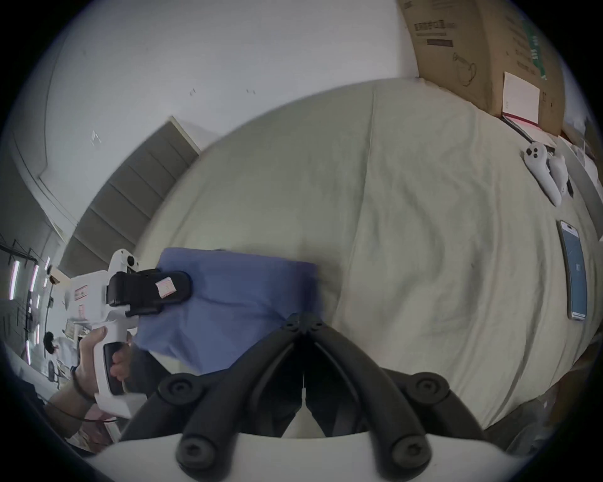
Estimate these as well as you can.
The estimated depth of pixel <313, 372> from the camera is 8.0cm.
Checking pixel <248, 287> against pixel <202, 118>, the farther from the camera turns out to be pixel <202, 118>.
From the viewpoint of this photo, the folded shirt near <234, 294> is 16.4cm away.
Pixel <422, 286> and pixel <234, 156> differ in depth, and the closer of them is pixel <422, 286>.
